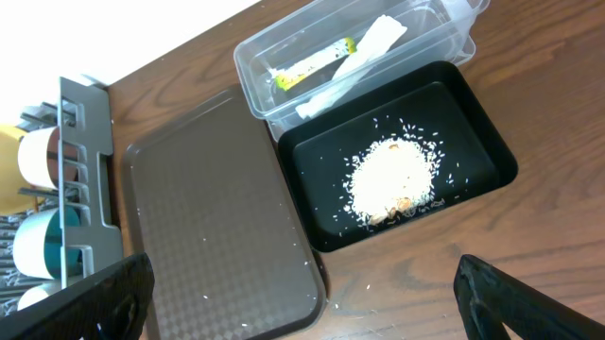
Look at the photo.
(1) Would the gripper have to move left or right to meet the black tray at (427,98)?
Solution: right
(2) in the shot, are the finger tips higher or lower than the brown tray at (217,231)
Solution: lower
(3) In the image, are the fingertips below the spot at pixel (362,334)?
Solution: no
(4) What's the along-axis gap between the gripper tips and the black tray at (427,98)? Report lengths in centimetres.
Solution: about 37.4 cm
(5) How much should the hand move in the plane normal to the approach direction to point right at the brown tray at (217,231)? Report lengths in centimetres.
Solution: 13.5 cm left, 22.9 cm down
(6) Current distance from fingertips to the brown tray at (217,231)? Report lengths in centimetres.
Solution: about 42.9 cm
